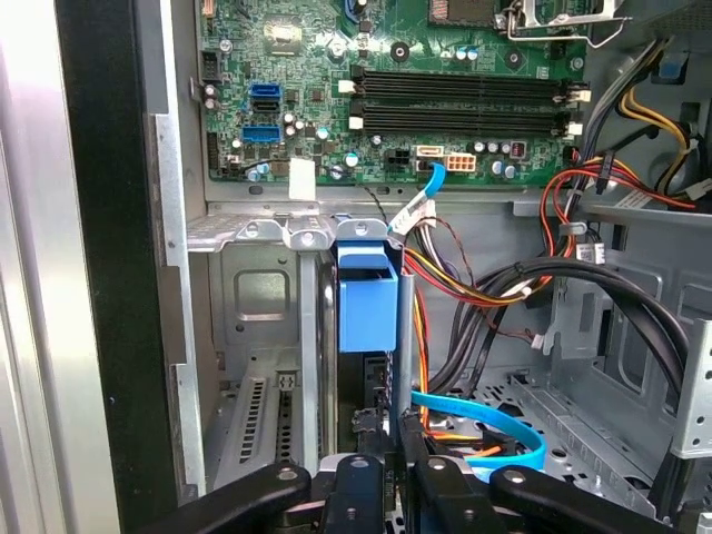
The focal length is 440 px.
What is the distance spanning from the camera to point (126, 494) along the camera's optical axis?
14.4cm

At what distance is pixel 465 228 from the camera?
323 mm

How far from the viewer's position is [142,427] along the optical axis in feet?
0.460

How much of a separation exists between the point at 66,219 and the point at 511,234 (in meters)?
0.312

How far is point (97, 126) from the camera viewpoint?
121 mm

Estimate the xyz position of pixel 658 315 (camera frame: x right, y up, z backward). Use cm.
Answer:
(15.4, -2.2, -22.2)

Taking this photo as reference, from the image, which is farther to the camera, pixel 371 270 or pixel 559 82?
pixel 559 82

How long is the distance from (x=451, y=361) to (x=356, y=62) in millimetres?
195

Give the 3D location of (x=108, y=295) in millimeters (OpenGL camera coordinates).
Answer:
(-74, -7, -131)

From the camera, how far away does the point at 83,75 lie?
0.118 m

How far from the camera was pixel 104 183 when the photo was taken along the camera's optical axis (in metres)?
0.124

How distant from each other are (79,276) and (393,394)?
245mm

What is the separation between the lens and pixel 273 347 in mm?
324

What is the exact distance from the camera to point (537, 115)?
29.5 cm

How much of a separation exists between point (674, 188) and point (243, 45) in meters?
0.326

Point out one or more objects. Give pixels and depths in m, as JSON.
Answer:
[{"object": "motherboard", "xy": [389, 90], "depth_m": 0.279}, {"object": "disk", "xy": [366, 302], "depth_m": 0.160}]

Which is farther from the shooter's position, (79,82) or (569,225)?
(569,225)

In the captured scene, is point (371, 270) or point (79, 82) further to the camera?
point (371, 270)
